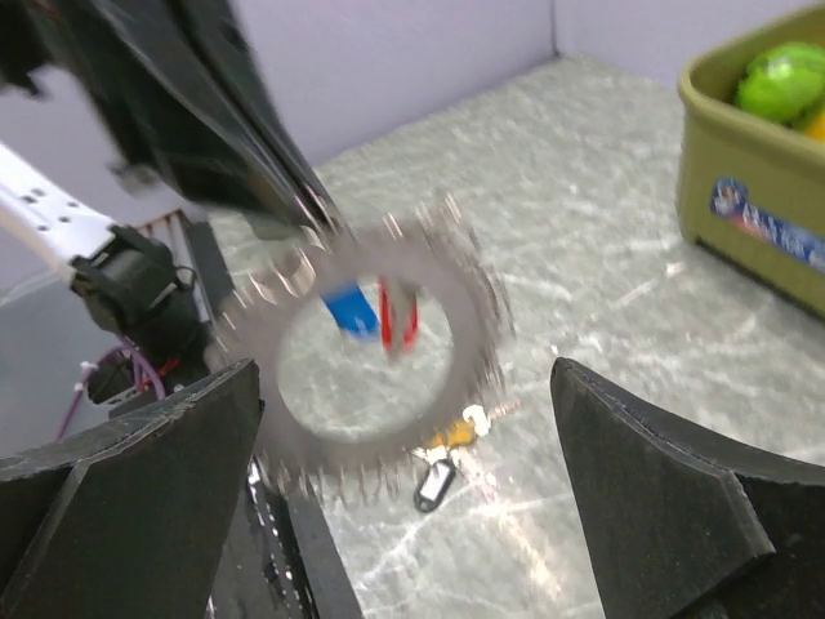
Horizontally in the camera view, the space between the blue tag seen at (731, 205) and the red key tag seen at (400, 302) lies on which side of the red key tag seen at (400, 302), right or left?
Answer: right
Suppose a radar at the camera lens pinged once. Would the echo off the blue tag seen at (731, 205) arrive before the echo off the red key tag seen at (400, 302)?
Answer: no
Reading the picture like a line of English text, which of the red key tag seen at (400, 302) or the blue tag seen at (731, 205) would you reach last?
Answer: the blue tag
If you ran a tape measure from the lens to each object, which of the blue tag seen at (731, 205) or the red key tag seen at (400, 302) would give the larger reading?
Answer: the blue tag
